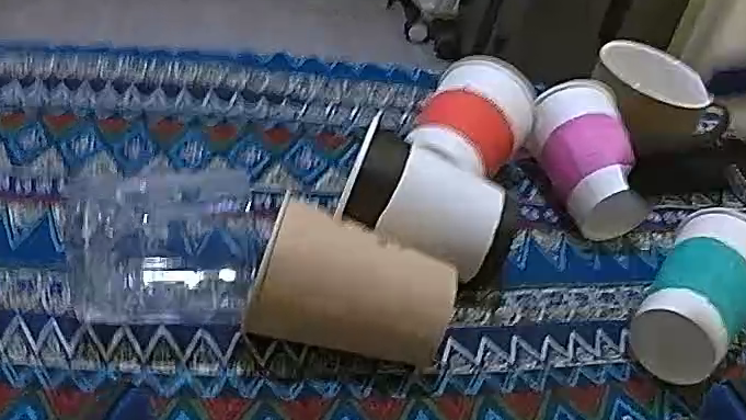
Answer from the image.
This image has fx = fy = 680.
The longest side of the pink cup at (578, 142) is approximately 11 centimetres.
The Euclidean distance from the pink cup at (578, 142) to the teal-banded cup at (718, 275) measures 13 centimetres.
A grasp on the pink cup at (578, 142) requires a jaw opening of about 6 centimetres.
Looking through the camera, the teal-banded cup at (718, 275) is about 34 centimetres away.
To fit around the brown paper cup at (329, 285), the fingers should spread 5 centimetres.
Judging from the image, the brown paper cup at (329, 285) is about 9 centimetres long.
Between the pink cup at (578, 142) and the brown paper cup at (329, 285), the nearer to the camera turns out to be the brown paper cup.
